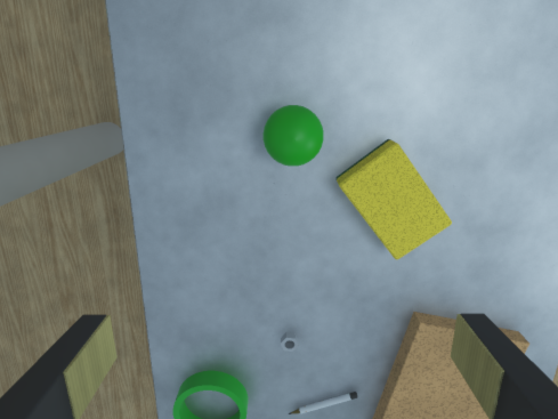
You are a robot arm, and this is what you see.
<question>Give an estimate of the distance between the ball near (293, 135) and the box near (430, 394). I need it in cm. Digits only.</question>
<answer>36.3</answer>
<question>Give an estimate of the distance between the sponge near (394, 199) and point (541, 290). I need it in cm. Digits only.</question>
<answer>22.9</answer>
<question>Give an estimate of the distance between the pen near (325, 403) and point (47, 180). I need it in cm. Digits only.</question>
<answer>61.2</answer>
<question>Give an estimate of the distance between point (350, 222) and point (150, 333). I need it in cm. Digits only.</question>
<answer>27.8</answer>
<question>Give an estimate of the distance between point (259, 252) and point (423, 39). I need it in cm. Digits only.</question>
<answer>27.1</answer>
